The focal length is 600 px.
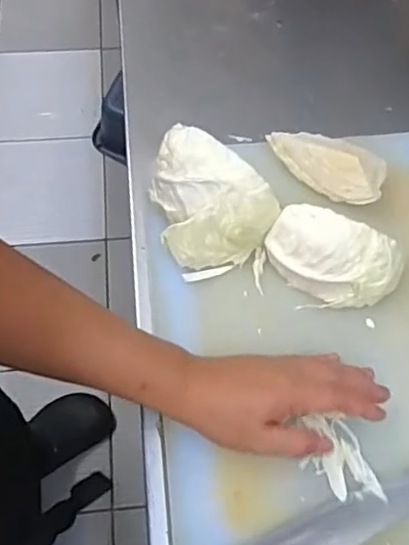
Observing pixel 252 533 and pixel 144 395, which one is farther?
pixel 252 533

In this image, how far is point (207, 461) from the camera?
54.3 cm

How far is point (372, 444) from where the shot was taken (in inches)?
21.18

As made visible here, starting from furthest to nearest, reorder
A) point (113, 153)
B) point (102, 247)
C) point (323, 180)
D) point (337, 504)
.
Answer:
point (102, 247)
point (113, 153)
point (323, 180)
point (337, 504)

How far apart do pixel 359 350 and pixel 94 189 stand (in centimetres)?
124.9

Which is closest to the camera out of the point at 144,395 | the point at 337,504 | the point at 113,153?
the point at 144,395

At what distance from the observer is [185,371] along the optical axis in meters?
0.477

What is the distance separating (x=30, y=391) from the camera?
1.361 metres

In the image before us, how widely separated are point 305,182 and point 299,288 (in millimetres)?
111

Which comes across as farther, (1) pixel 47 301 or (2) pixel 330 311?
(2) pixel 330 311

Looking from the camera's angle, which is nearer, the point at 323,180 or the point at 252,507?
the point at 252,507

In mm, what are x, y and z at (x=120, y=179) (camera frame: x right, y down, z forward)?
(-212, -237, 1498)

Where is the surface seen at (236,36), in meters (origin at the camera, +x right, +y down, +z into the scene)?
(0.040, -0.297, 0.728)

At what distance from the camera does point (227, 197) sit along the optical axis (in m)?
0.538

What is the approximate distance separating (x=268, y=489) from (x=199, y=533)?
0.067 m

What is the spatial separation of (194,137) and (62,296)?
0.665ft

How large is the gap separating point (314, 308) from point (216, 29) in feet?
1.270

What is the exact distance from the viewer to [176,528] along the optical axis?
52.8 centimetres

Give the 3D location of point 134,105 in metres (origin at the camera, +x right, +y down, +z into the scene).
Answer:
(-0.084, -0.199, 0.699)

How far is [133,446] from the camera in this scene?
4.582 feet

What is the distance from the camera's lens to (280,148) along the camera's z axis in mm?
597

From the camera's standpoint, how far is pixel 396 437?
0.542 m

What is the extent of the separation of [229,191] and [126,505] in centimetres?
99.5
